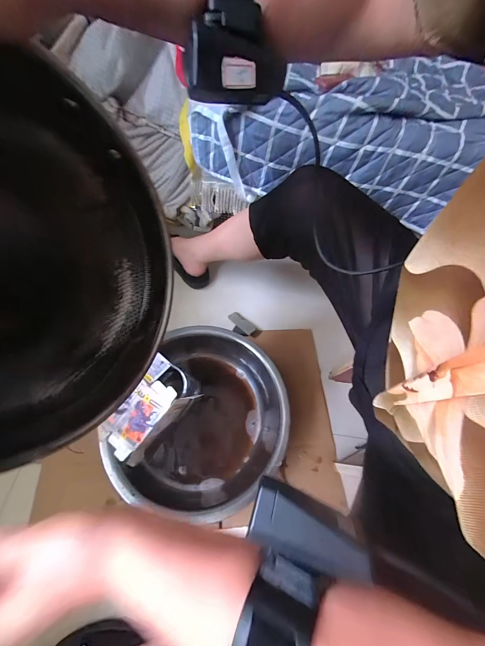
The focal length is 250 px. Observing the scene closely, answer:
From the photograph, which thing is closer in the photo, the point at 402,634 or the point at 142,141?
the point at 402,634

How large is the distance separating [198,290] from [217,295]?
0.055 m

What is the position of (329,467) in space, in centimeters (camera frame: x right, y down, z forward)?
(20.3, 33.9, 59.2)

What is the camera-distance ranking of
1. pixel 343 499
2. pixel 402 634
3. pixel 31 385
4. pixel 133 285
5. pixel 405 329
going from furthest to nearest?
pixel 343 499 → pixel 133 285 → pixel 31 385 → pixel 405 329 → pixel 402 634

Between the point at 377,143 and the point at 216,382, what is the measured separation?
0.670 meters

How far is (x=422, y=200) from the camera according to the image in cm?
57.7

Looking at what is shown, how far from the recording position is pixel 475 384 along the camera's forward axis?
152mm

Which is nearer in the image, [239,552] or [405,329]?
[239,552]

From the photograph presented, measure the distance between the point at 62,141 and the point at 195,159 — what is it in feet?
1.200

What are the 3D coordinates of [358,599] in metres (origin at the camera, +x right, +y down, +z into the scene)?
(0.065, 0.156, 0.142)

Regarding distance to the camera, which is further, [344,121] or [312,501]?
[344,121]

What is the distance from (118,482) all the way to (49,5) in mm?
567

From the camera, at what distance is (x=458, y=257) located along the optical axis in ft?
0.586

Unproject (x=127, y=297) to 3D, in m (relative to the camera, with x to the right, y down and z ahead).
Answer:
(-0.168, -0.036, 0.368)

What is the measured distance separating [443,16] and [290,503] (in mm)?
318

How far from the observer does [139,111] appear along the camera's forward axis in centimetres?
58.3

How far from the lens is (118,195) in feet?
1.040

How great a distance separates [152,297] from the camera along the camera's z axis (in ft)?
1.239

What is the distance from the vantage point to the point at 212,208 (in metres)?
0.658

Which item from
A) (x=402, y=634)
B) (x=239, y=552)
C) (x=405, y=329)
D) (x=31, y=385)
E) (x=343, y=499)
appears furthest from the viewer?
(x=343, y=499)

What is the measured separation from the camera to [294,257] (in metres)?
0.518

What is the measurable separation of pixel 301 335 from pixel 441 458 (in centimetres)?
52.0

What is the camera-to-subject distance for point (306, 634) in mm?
130
